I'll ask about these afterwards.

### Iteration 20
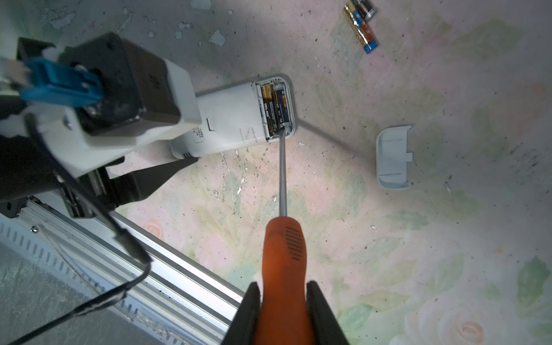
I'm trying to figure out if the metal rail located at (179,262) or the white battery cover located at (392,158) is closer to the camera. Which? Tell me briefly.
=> Pretty sure it's the white battery cover.
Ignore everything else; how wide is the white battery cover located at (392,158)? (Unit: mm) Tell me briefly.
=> 34 mm wide.

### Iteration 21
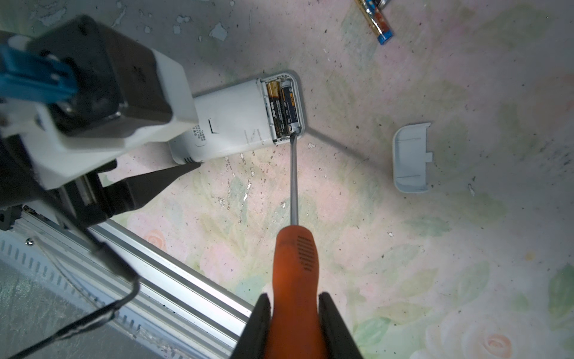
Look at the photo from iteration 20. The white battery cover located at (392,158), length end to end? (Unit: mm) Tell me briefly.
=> 58 mm or so.
